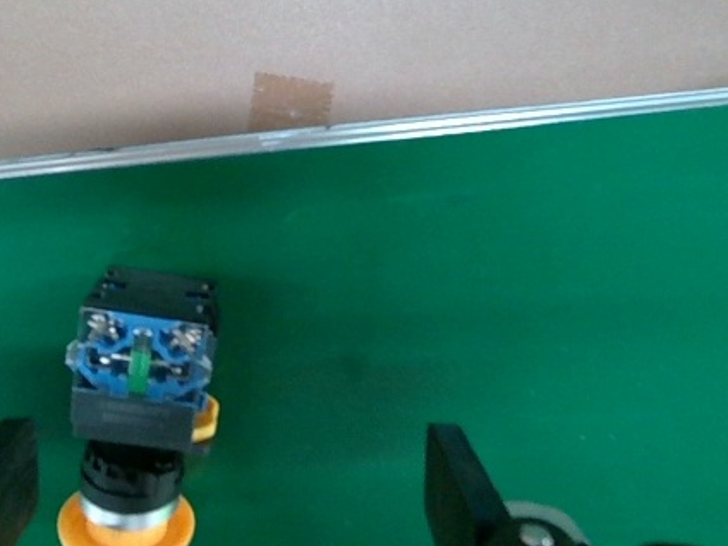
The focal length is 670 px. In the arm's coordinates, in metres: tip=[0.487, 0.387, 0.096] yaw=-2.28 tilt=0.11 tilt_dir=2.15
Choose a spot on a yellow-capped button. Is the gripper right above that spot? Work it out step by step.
Yellow-capped button: at (139, 419)
Going straight down, the gripper lands at: (246, 373)
Gap right in the picture ≈ -0.023 m
Gap up in the picture ≈ 0.008 m (measured parallel to the ground, though from here the point appears below the landing spot)
Picture right, in the arm's axes = (cos(yaw), sin(yaw)) = (cos(-2.28), sin(-2.28)) = (-0.651, -0.759)
Picture up, in the arm's axes = (-sin(yaw), cos(yaw)) = (0.759, -0.651)
Move = gap right * picture right + gap up * picture up = -0.023 * (-0.651, -0.759) + 0.008 * (0.759, -0.651) = (0.021, 0.012) m
Target = tip + move = (0.487, 0.387) + (0.021, 0.012) = (0.508, 0.399) m
Length of the move = sqrt(0.021^2 + 0.012^2) = 0.024 m
Lined up (within 0.02 m)? 0.024 >= 0.02, so no
